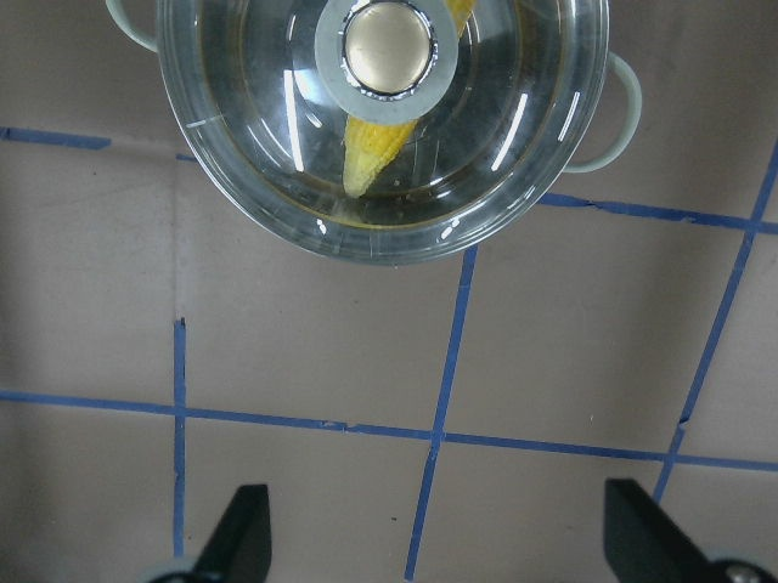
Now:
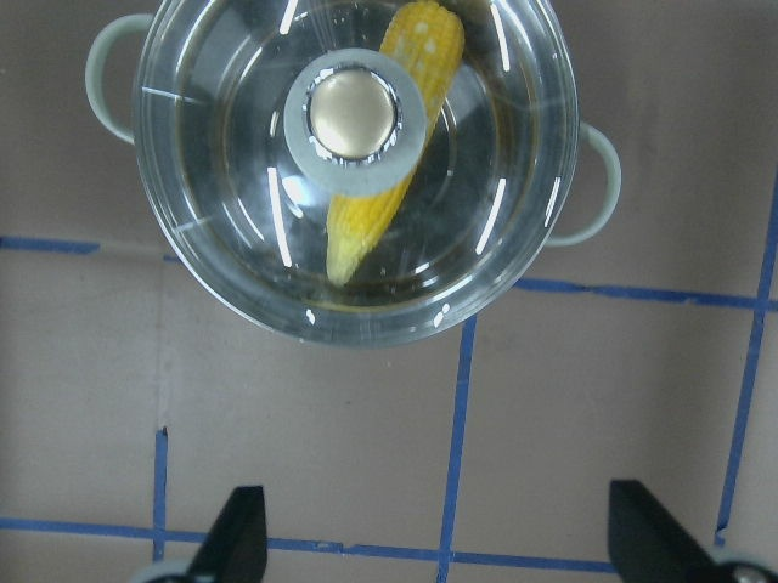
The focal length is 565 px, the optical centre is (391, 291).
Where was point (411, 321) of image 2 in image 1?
[426, 241]
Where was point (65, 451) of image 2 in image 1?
[88, 336]
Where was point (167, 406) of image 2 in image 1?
[184, 299]
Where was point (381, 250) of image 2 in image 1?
[396, 163]
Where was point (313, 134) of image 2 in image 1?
[346, 62]
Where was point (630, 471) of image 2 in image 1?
[609, 371]
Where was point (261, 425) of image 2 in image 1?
[274, 319]
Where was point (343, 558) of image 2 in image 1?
[347, 435]
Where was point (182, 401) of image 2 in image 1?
[199, 295]
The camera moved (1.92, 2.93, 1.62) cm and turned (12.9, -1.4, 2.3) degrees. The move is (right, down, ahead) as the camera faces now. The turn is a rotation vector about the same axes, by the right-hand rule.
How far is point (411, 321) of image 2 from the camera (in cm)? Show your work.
Match in image 1: (426, 241)
Lens distortion: small
Without the rotation = (426, 241) rotated by (-12.9, 1.4, -2.3) degrees = (441, 367)
Disparity in y = 367 − 321 = 46 px
Pixels from centre = 367 − 291 = 76 px
Depth = (focal length × move down − pixels from centre × move ahead) ÷ disparity = (565 × 2.93 − 76 × 1.62) ÷ 46 = (1655.45 − 123.12) ÷ 46 = 1532.33 ÷ 46 = 33.3 cm
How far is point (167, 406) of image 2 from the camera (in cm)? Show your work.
Match in image 1: (184, 299)
Lens distortion: small
Without the rotation = (184, 299) rotated by (-12.9, 1.4, -2.3) degrees = (197, 437)
Disparity in y = 437 − 406 = 31 px
Pixels from centre = 437 − 291 = 146 px
Depth = (focal length × move down − pixels from centre × move ahead) ÷ disparity = (565 × 2.93 − 146 × 1.62) ÷ 31 = (1655.45 − 236.52) ÷ 31 = 1418.93 ÷ 31 = 45.8 cm
